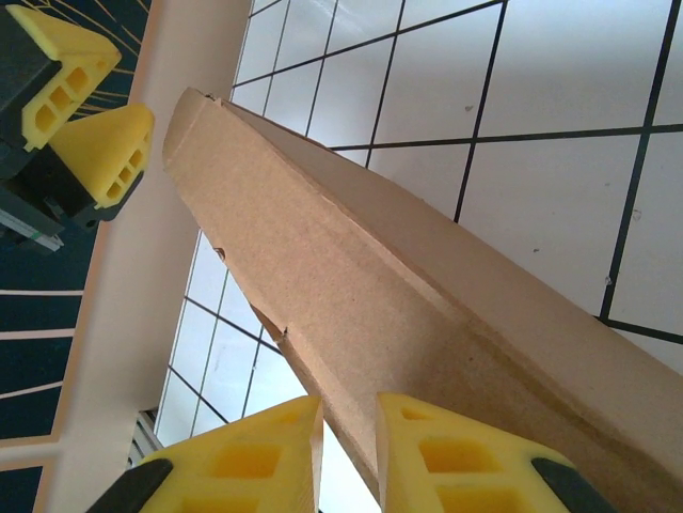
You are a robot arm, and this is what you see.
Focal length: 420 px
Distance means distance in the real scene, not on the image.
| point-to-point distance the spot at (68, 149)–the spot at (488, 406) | 0.253 m |
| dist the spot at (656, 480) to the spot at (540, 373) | 0.024 m |
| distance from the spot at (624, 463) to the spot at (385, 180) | 0.260 m |
